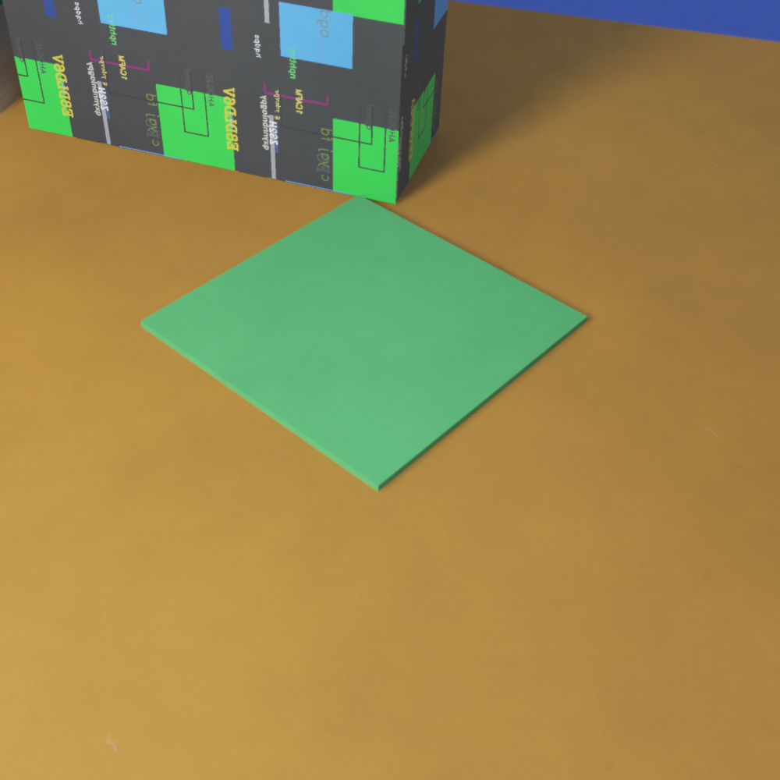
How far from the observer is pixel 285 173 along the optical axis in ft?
1.394

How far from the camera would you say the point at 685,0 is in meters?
2.067

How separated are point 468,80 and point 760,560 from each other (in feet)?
0.915

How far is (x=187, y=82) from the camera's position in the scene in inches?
16.19

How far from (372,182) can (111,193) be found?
10.0cm

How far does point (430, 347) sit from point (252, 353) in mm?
58

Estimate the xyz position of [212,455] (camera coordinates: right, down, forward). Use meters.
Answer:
(-0.052, 0.019, 0.320)

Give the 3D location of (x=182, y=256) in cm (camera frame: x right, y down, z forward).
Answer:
(-7.4, -4.8, 39.1)

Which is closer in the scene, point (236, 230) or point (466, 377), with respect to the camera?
point (466, 377)

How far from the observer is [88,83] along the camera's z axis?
42.6 centimetres

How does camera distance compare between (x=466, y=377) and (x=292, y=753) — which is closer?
(x=292, y=753)

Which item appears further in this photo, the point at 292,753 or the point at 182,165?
the point at 182,165

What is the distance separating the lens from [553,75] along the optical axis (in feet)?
1.645

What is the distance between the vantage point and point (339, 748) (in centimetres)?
25.4

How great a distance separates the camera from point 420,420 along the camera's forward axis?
0.330m

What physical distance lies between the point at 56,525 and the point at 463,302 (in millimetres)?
153

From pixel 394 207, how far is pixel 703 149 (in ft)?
0.457

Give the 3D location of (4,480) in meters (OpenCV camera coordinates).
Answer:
(-0.110, 0.026, 0.310)

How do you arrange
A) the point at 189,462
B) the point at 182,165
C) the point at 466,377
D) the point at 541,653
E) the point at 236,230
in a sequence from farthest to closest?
the point at 182,165 > the point at 236,230 > the point at 466,377 > the point at 189,462 > the point at 541,653

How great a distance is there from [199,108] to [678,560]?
0.247 meters

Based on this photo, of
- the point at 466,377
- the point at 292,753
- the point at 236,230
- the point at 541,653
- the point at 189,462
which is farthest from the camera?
the point at 236,230

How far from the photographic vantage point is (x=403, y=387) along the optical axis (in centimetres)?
34.1

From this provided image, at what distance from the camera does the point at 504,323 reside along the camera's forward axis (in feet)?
1.199
